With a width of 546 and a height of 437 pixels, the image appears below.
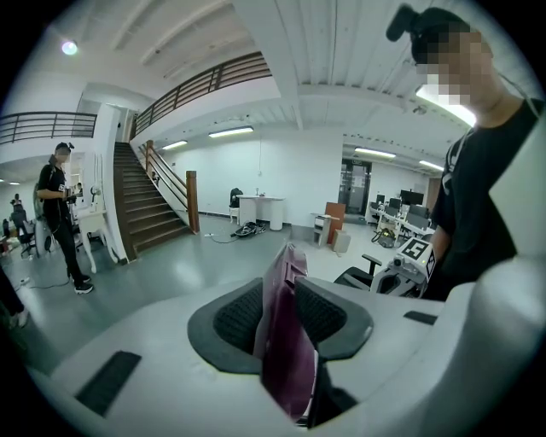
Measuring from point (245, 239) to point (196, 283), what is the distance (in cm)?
126.1

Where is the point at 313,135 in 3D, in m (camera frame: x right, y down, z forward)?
(0.874, -1.903, 2.641)

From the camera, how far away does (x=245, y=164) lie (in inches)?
124.95

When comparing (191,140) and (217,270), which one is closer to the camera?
(217,270)

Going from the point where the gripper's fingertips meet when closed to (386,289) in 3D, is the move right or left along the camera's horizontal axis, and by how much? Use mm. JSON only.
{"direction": "right", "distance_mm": 261}

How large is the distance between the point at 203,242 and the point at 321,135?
335.6 cm

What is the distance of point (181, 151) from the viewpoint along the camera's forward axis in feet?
11.719

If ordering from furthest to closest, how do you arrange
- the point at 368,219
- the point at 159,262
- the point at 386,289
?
the point at 368,219
the point at 159,262
the point at 386,289

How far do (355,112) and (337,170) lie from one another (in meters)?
1.293

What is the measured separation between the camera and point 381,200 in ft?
13.134

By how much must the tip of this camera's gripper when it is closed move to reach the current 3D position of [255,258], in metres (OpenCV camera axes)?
(-0.307, 0.552, 1.703)

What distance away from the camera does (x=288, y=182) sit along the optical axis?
9.919 feet

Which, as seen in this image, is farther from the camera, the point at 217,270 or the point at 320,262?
the point at 320,262

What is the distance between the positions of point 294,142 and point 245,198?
5.821 feet

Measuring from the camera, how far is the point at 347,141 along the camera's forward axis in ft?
10.119

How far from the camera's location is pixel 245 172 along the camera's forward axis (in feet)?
10.563

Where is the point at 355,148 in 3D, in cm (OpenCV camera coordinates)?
(206.9, -177.5, 281.7)

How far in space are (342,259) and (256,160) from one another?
3.007 metres

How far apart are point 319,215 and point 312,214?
8.22 inches

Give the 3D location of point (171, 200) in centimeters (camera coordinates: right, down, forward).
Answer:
(-351.6, -56.4, 363.4)

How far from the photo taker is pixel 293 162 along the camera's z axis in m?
2.899

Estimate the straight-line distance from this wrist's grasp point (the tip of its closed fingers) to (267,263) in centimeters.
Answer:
170.9

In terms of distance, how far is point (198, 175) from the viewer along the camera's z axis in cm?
358.4

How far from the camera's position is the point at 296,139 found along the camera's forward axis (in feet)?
9.030

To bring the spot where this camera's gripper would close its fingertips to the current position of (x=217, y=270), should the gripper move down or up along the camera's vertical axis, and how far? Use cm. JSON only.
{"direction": "down", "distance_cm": 62.6}

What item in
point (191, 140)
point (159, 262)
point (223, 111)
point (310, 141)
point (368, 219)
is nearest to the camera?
point (159, 262)

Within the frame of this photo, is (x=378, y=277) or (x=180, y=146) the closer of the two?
(x=378, y=277)
